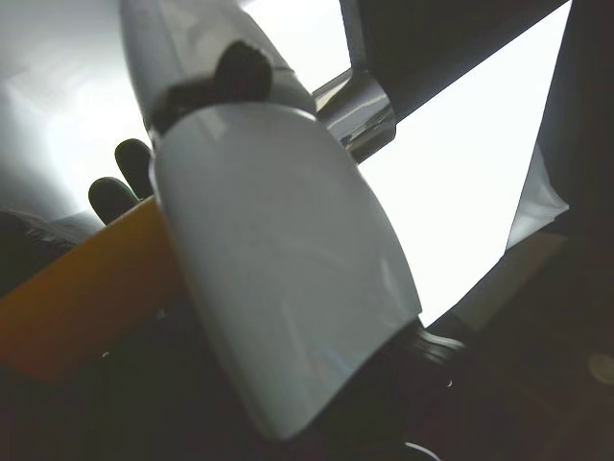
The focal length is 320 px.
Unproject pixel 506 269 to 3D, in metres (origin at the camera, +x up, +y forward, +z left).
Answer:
(-0.071, 2.069, -1.230)

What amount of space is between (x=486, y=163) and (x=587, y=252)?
2256 millimetres

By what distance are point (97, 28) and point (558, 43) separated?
1.596ft

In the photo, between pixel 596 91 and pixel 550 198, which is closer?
pixel 596 91

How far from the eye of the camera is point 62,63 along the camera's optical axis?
0.570 ft

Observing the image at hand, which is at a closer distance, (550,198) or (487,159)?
(487,159)

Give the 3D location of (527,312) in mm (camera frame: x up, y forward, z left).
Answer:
(-358, 2069, -1378)

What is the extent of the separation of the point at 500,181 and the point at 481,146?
0.118 metres

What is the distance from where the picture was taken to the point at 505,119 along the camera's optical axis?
42.0 cm

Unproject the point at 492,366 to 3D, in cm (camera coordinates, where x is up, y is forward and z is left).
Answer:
(-72.2, 209.5, -116.0)

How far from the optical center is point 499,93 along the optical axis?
15.12 inches

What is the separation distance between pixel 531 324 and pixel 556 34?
2152 millimetres

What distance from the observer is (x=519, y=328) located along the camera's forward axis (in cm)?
206.8

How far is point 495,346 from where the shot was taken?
2082 mm

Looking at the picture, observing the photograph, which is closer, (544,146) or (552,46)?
(552,46)

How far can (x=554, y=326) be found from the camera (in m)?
2.038

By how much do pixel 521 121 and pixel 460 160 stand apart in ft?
0.390

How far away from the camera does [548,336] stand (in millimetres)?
2034

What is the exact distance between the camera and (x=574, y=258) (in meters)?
2.081

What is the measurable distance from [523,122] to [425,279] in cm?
29.0

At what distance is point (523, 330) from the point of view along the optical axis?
2.064m
